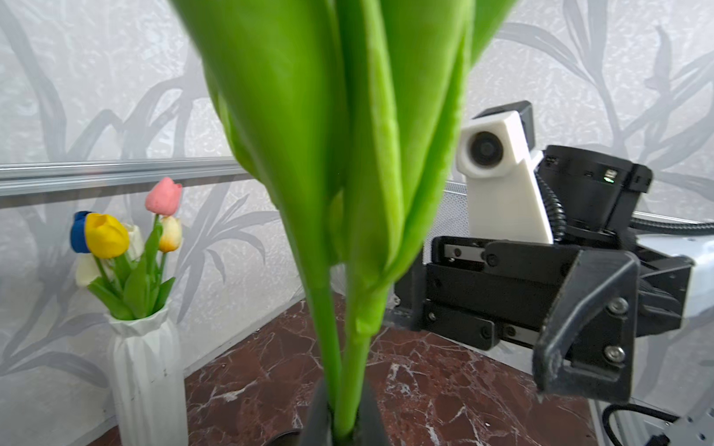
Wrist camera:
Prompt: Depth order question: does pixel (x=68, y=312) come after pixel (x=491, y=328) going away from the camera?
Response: Yes

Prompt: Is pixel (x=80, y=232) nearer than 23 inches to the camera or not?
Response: Yes

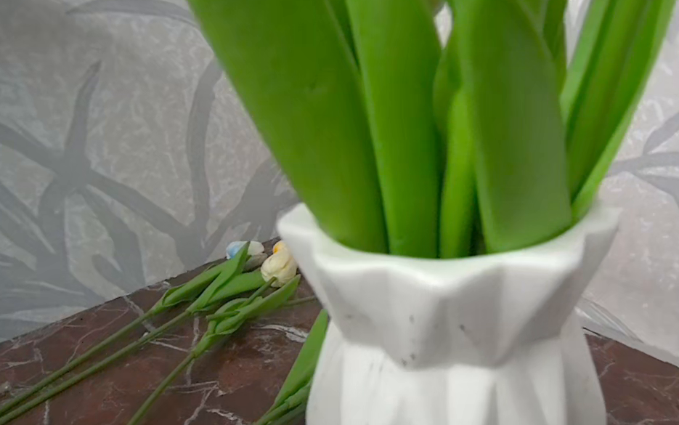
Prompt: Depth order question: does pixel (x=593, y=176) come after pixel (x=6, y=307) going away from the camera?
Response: No

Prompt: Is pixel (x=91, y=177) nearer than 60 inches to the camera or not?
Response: Yes

